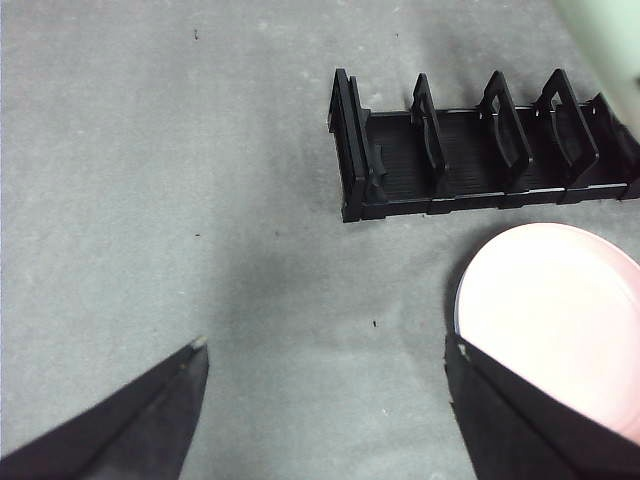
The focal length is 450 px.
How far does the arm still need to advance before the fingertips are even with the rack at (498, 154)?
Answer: 35.0 centimetres.
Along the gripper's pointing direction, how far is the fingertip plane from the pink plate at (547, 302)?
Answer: 26.9 centimetres.
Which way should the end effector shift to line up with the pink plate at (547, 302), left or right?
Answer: Right.
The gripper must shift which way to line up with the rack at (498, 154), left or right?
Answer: Right.
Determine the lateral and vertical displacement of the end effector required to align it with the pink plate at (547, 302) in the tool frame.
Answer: Right 20.2 centimetres, then down 13.0 centimetres.
